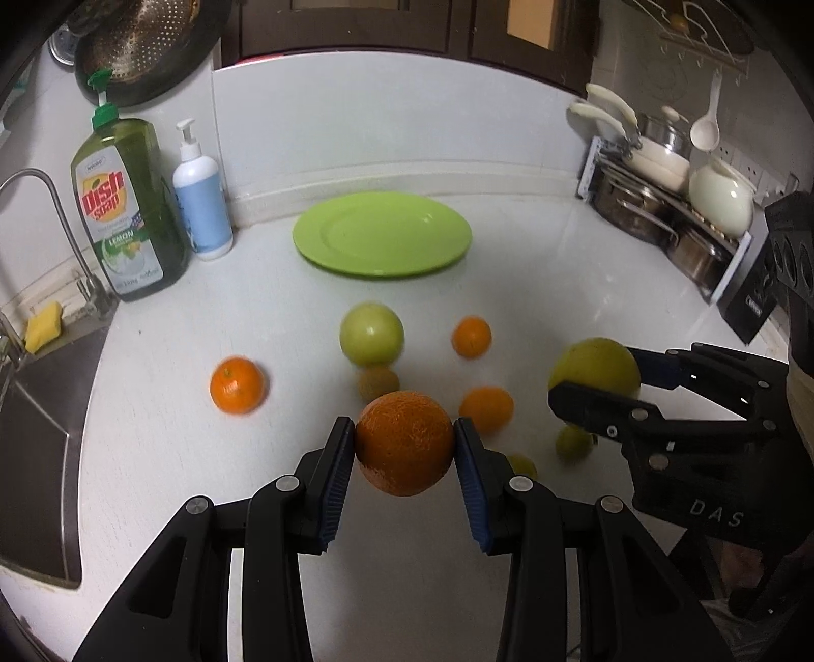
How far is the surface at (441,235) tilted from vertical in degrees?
74
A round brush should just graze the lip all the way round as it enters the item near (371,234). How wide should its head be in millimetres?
196
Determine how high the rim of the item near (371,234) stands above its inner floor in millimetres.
16
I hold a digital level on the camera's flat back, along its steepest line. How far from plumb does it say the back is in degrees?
45
